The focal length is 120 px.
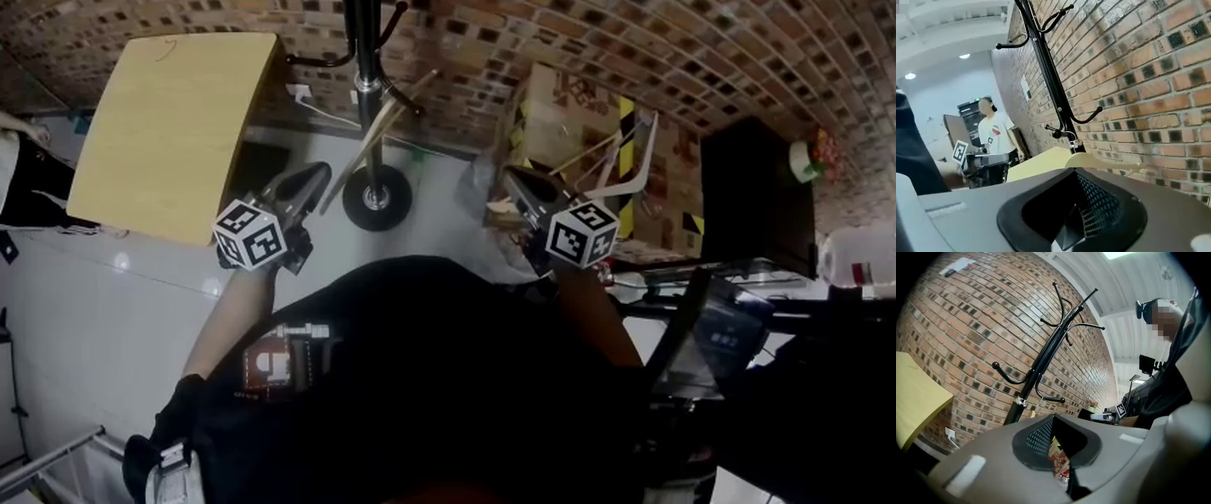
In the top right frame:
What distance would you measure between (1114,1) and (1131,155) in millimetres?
663

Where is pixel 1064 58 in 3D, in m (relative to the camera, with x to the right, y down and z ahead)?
(0.056, -0.397, 0.662)

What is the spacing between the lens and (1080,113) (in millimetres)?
742

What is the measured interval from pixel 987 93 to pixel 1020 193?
494.9 centimetres

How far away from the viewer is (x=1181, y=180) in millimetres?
313

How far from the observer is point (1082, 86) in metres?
0.62

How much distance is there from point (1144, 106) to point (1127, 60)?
0.597 feet

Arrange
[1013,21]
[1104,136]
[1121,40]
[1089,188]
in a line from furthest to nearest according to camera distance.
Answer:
1. [1013,21]
2. [1104,136]
3. [1121,40]
4. [1089,188]

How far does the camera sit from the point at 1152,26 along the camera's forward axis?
0.709 feet

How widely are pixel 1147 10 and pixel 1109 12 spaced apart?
153mm

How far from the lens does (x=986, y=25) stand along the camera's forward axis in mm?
1419

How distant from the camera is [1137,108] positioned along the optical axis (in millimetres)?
392

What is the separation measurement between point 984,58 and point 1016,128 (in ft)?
10.10

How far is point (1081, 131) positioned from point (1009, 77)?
2249 millimetres

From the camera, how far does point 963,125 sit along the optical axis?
9.487 feet

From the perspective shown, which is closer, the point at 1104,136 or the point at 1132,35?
the point at 1132,35

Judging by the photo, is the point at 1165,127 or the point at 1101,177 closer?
the point at 1101,177

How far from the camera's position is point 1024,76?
4.787 feet

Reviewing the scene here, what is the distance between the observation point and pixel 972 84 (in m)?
3.99

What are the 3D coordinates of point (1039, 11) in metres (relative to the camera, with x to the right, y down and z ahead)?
(-0.143, -0.820, 0.679)

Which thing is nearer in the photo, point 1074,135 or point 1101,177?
point 1101,177

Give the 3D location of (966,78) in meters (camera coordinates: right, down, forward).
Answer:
(-3.189, -1.565, 3.878)

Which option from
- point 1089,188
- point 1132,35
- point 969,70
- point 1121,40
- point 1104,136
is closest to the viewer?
point 1089,188
